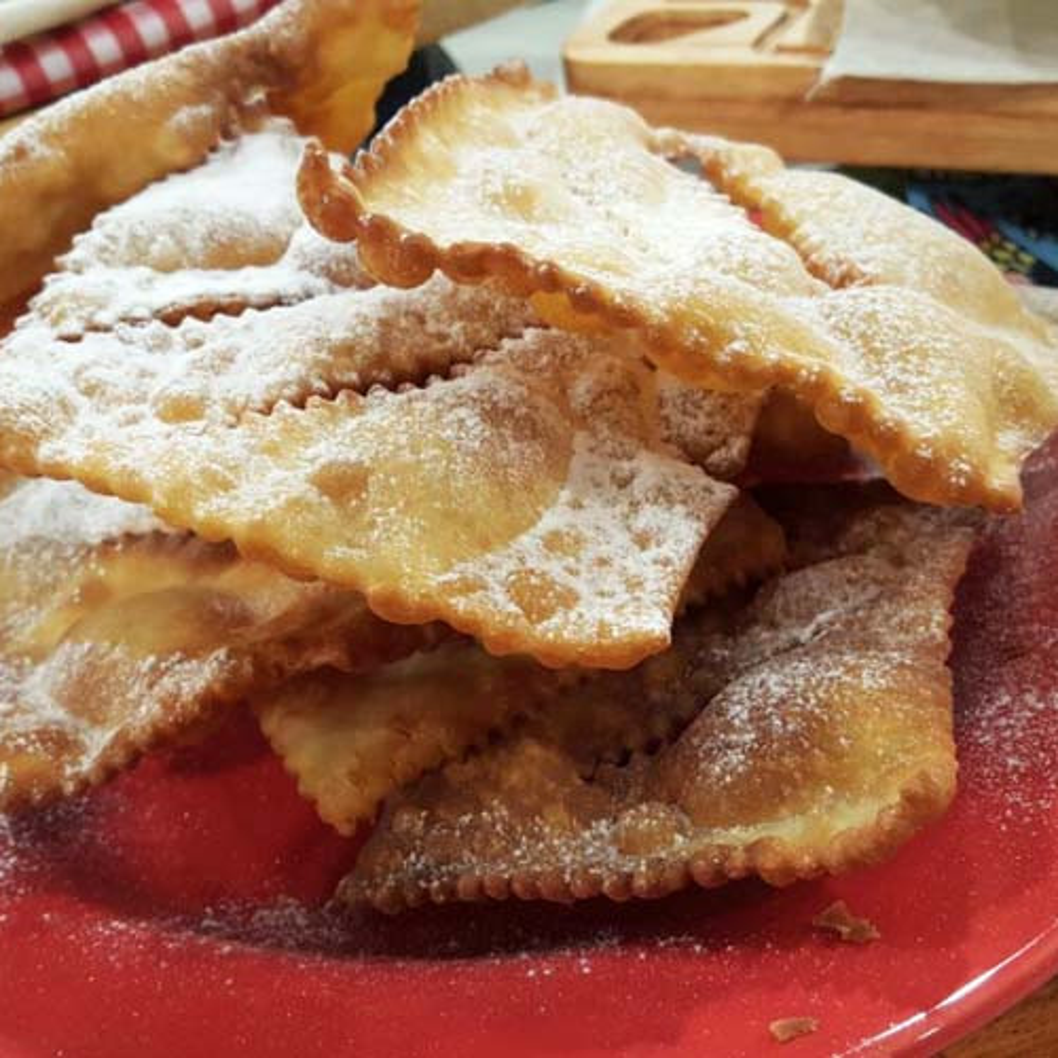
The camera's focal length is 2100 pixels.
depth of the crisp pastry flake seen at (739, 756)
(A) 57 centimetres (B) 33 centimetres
B
